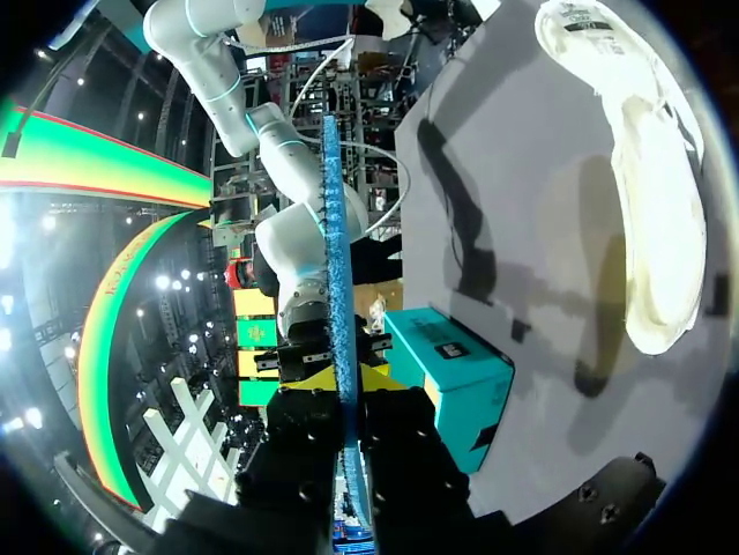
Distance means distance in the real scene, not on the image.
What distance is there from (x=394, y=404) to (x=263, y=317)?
7070 millimetres

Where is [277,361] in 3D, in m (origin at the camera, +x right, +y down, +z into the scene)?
(-0.081, 0.082, 0.218)

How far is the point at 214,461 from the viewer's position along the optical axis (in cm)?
373.0

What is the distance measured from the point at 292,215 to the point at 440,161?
0.40 metres

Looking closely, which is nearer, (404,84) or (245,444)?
(404,84)

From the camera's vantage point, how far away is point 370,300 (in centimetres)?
318.3

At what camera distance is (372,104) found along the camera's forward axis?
2.12 meters

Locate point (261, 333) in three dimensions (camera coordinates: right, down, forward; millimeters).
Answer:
(-2859, 1622, 6480)

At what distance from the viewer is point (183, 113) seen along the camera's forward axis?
3.53 meters

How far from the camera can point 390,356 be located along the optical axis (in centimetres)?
68.1

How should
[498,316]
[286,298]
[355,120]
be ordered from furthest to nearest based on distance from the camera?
[355,120] → [498,316] → [286,298]

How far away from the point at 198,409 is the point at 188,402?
0.35m

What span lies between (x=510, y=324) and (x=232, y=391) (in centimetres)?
772.8

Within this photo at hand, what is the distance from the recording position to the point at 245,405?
5.86 m

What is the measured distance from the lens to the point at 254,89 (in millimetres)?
1777

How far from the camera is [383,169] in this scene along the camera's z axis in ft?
7.53

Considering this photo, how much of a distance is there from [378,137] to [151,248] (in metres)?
4.73

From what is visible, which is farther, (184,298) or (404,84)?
(184,298)

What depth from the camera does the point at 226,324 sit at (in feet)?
20.16

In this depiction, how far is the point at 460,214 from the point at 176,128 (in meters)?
6.15

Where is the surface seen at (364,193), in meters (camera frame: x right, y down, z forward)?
(0.028, -0.794, 2.248)

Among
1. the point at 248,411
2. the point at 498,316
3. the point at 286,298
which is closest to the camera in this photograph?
the point at 286,298

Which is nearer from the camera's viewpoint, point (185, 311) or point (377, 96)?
point (377, 96)
